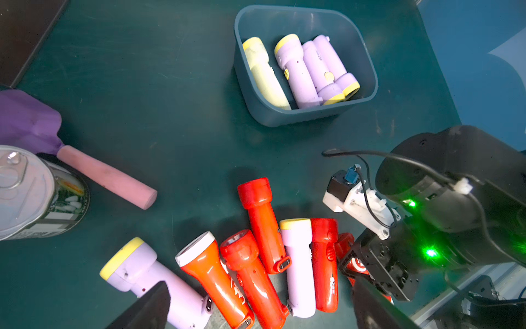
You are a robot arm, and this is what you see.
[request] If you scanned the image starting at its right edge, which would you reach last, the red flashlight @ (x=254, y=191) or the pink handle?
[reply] the pink handle
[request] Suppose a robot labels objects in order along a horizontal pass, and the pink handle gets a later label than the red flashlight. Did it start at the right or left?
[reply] right
